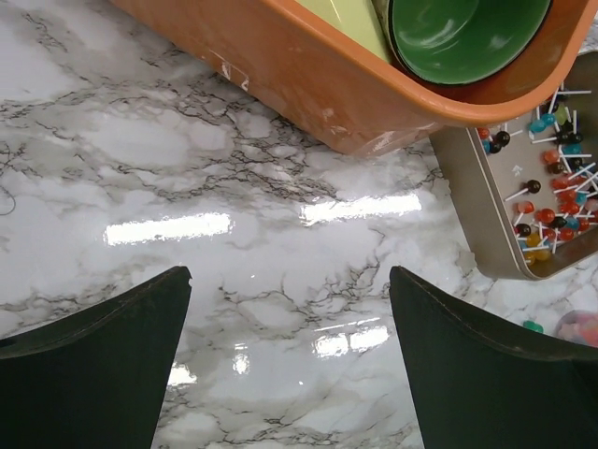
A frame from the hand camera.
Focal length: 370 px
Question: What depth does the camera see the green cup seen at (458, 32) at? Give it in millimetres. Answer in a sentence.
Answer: Seen from the camera, the green cup seen at (458, 32) lies at a depth of 317 millimeters.

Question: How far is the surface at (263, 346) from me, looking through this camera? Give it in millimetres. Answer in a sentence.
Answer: The surface at (263, 346) is at a depth of 316 millimeters.

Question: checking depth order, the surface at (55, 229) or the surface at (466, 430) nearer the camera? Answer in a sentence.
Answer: In the comparison between the surface at (55, 229) and the surface at (466, 430), the closer to the camera is the surface at (466, 430).

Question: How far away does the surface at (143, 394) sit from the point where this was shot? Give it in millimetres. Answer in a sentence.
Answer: The estimated depth of the surface at (143, 394) from the camera is 107 millimeters.

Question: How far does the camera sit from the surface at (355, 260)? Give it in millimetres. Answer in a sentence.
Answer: In camera coordinates, the surface at (355, 260) has a depth of 342 millimeters.

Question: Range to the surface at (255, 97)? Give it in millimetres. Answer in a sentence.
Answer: The surface at (255, 97) is at a depth of 330 millimeters.

